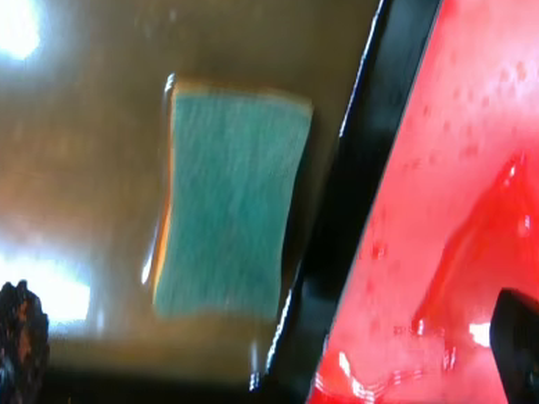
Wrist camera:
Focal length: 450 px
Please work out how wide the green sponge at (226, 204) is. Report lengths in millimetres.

49 millimetres

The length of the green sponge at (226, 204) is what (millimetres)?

92 millimetres

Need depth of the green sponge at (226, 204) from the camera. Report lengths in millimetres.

176 millimetres

